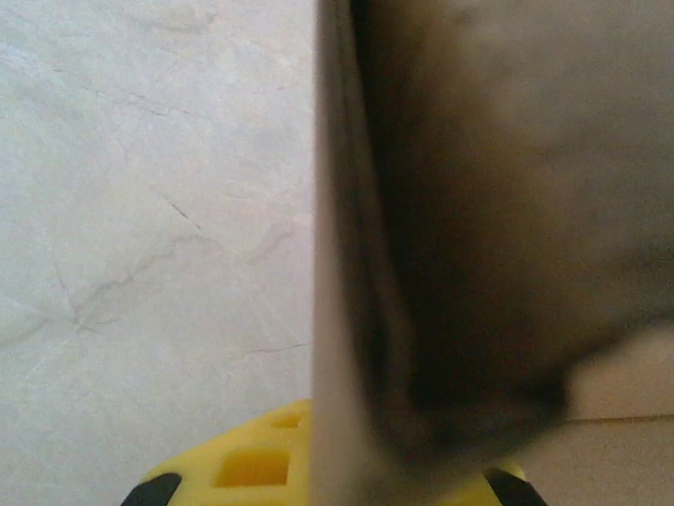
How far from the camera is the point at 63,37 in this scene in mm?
196

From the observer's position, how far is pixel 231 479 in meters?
0.067

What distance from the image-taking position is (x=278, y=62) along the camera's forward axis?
302 mm

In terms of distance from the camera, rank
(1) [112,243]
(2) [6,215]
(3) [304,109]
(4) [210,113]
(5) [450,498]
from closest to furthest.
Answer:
(5) [450,498], (2) [6,215], (1) [112,243], (4) [210,113], (3) [304,109]

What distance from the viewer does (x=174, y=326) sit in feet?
0.617

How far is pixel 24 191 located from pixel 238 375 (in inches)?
4.47

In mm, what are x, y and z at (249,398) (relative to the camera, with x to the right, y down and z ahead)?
(-40, 66, 202)

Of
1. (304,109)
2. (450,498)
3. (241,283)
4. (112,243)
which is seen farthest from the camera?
(304,109)

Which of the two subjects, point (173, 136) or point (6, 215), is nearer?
point (6, 215)

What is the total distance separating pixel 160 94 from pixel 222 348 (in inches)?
5.17

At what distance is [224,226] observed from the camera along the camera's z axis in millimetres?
224

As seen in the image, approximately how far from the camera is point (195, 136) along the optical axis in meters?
0.230

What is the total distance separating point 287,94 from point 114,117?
0.126 meters

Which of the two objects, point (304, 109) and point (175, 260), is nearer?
point (175, 260)

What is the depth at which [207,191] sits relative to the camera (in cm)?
22.4

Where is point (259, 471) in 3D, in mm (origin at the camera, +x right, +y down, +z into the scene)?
(-12, 35, 71)

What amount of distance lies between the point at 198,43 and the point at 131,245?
135 millimetres

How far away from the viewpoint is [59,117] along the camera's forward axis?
183 mm

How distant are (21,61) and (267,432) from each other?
0.192 meters

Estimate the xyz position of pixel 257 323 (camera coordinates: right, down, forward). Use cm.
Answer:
(-3.9, 3.5, 21.9)

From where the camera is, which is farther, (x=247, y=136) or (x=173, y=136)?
(x=247, y=136)

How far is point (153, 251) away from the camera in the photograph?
193 millimetres

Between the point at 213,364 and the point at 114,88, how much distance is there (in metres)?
0.136
